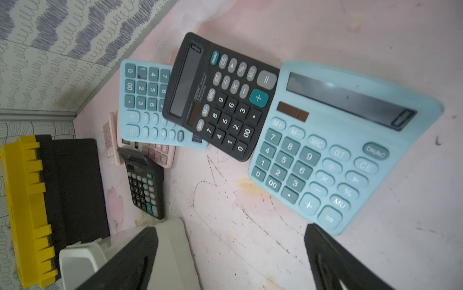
Query: If some code reports x(the black calculator located at (222, 86)) < x(the light blue calculator located at (344, 121)) for this photo, which way across the image, left or right, does its x-axis run?
Result: right
Query: If depth keying removed only the more distant of the light blue calculator located at (344, 121) and the black calculator located at (222, 86), would the black calculator located at (222, 86) disappear from the picture?
Result: yes
Query: If a tool must reach the light blue calculator located at (344, 121) from the side facing the black calculator located at (222, 86), is that left or right, from the camera's view?
Result: left
